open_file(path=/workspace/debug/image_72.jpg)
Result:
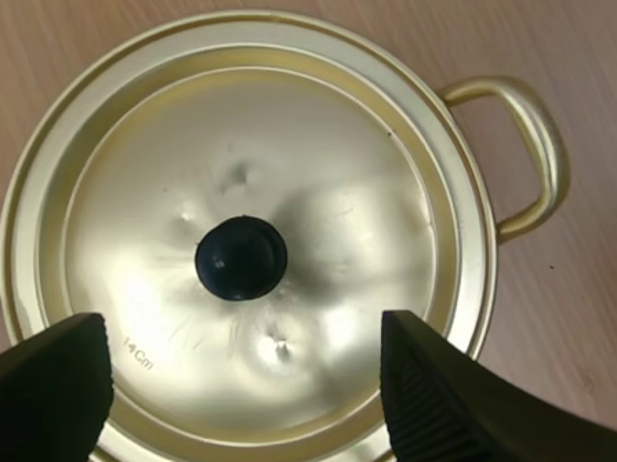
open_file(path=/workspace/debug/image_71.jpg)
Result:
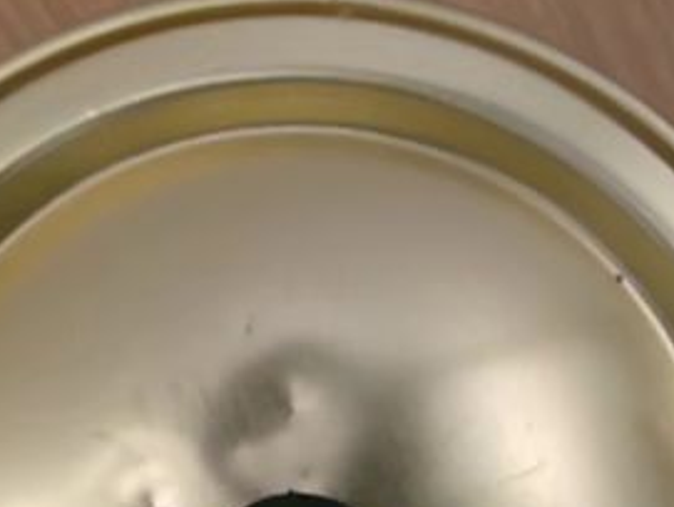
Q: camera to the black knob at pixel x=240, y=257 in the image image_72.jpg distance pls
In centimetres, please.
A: 16.0
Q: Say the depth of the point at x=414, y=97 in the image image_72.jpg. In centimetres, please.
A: 18.1
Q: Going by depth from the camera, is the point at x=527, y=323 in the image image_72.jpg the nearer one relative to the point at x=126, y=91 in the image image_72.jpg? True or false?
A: false
